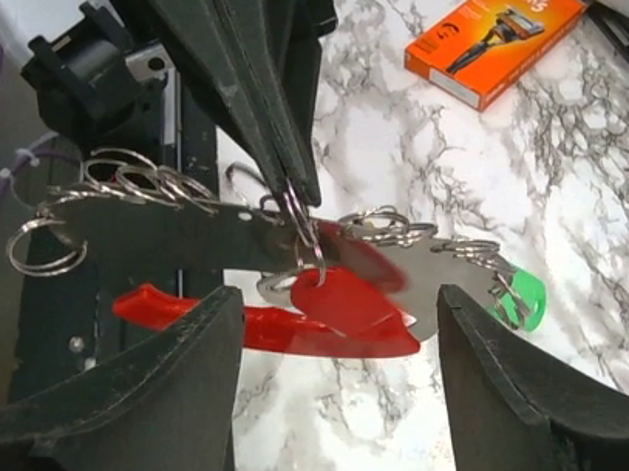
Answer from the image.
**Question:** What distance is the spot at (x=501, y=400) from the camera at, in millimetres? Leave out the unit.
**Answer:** 78

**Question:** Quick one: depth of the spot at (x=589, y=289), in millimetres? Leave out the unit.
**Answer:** 464

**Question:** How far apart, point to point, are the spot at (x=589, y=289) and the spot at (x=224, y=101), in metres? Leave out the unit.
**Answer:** 0.388

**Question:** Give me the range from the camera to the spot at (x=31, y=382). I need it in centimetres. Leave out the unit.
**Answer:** 47.0

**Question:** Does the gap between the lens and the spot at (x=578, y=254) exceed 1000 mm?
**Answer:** Nope.

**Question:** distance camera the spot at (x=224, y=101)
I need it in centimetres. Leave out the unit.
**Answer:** 17.2

